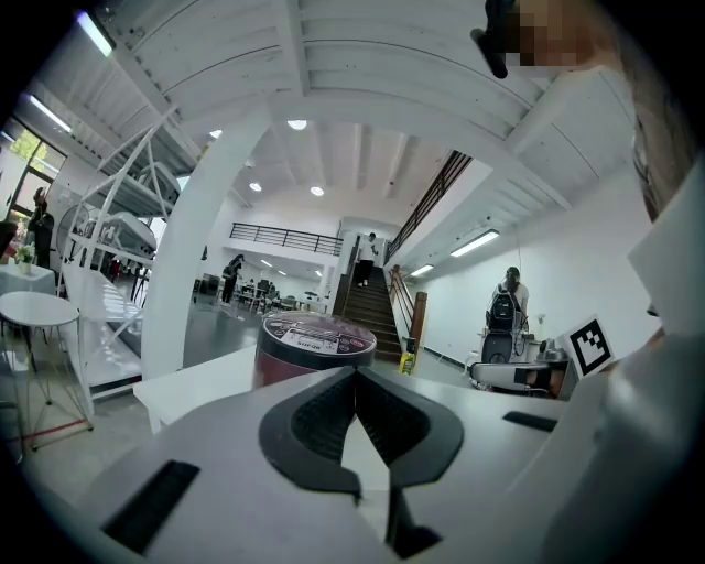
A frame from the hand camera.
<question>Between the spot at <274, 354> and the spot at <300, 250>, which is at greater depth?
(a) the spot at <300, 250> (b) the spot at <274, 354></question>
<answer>(a) the spot at <300, 250></answer>
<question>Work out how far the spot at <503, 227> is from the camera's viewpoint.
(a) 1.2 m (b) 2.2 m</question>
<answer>(b) 2.2 m</answer>
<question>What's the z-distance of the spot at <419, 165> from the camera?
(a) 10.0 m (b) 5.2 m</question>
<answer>(b) 5.2 m</answer>
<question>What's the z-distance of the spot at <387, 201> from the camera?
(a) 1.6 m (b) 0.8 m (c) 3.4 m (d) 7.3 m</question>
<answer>(d) 7.3 m</answer>
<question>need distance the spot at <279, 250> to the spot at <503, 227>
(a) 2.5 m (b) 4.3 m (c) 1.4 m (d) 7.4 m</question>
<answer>(d) 7.4 m</answer>
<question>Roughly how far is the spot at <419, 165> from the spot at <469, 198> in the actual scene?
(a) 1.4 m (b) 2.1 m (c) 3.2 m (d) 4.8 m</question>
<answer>(d) 4.8 m</answer>
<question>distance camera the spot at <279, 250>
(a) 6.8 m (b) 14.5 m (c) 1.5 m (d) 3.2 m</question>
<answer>(a) 6.8 m</answer>
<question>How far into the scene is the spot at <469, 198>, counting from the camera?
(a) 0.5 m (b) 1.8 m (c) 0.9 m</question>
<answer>(b) 1.8 m</answer>
